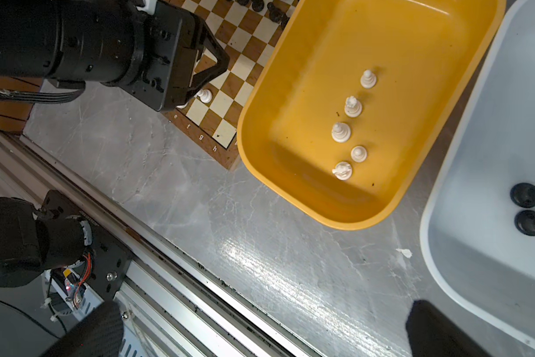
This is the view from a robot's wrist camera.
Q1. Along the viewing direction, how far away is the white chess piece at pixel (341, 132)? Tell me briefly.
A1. It's 308 millimeters away.

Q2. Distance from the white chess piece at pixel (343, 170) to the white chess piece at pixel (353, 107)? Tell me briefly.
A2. Around 63 millimeters, point to point.

